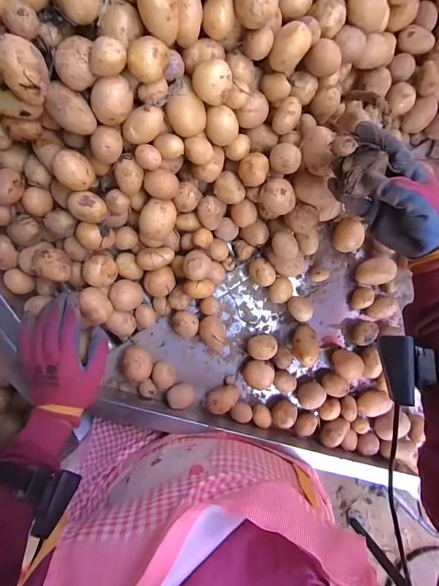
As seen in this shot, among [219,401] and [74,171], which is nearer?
[74,171]

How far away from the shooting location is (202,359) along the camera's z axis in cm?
52.3

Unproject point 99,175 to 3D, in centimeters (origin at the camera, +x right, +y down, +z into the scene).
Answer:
(-16.0, -15.6, 42.7)

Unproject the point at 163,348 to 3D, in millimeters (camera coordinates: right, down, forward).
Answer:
(-90, 89, 517)

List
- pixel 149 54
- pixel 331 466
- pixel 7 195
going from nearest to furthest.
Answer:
pixel 149 54 → pixel 7 195 → pixel 331 466

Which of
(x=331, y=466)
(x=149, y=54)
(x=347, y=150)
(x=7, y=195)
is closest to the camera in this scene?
(x=149, y=54)

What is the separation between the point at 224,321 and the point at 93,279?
8.14 inches

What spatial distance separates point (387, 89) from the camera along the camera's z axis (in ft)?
1.508

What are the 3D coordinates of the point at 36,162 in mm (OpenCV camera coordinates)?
(-234, -166, 411)

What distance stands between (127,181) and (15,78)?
13.9cm

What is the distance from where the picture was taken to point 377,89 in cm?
46.0

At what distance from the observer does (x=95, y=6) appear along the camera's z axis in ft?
1.046

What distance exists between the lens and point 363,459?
51.4cm

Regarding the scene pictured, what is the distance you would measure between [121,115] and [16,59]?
10.3cm

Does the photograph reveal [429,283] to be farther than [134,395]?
No

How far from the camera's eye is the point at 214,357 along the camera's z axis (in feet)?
1.683

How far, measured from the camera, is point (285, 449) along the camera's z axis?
492 millimetres

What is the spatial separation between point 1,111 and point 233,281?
0.360m

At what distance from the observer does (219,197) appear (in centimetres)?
45.6

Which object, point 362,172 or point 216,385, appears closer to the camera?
point 362,172

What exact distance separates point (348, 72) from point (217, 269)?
0.342 m

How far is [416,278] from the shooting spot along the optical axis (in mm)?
370

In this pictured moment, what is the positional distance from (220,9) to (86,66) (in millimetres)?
156
